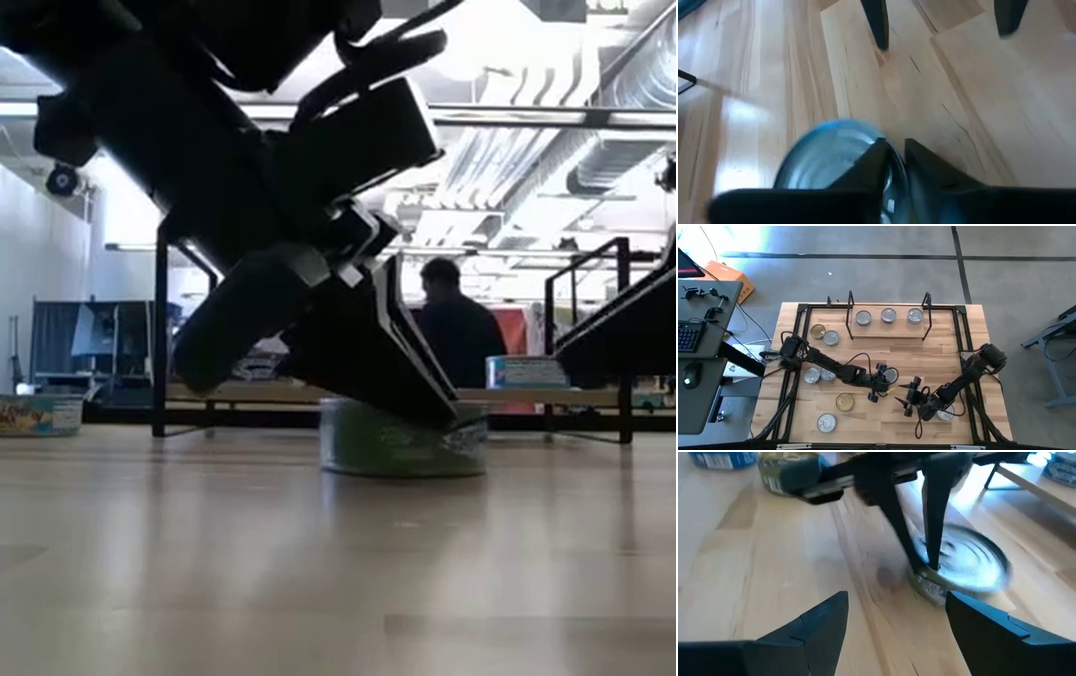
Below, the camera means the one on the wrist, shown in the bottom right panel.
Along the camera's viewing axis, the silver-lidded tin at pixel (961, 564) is 17.5 cm out.
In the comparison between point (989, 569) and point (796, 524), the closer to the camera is point (989, 569).
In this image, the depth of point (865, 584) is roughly 17.5 cm.
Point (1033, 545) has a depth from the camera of 26.7 cm.
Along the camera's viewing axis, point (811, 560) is 18.5 cm out.
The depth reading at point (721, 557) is 17.2 cm.
